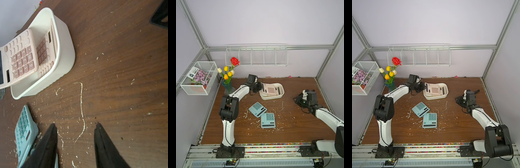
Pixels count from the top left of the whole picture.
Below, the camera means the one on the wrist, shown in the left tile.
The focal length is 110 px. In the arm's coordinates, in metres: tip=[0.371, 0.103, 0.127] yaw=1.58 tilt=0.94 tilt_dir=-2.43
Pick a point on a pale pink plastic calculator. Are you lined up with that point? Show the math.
Pale pink plastic calculator: at (18, 57)
Where the gripper would land if lowered straight down: (122, 112)
Error right in the image ≈ -0.212 m
Error up in the image ≈ 0.107 m
Image right, in the arm's axes = (cos(yaw), sin(yaw)) = (cos(1.58), sin(1.58)) = (-0.009, 1.000)
Image up, in the arm's axes = (-sin(yaw), cos(yaw)) = (-1.000, -0.009)
Move = error right × image right + error up × image up = -0.212 × (-0.009, 1.000) + 0.107 × (-1.000, -0.009) = (-0.105, -0.213) m
New position = tip + move = (0.371, 0.103) + (-0.105, -0.213) = (0.266, -0.110) m
Distance to move = √((-0.105)² + (-0.213)²) = 0.237 m
Lined up (within 0.02 m)? 0.237 ≥ 0.02, so no
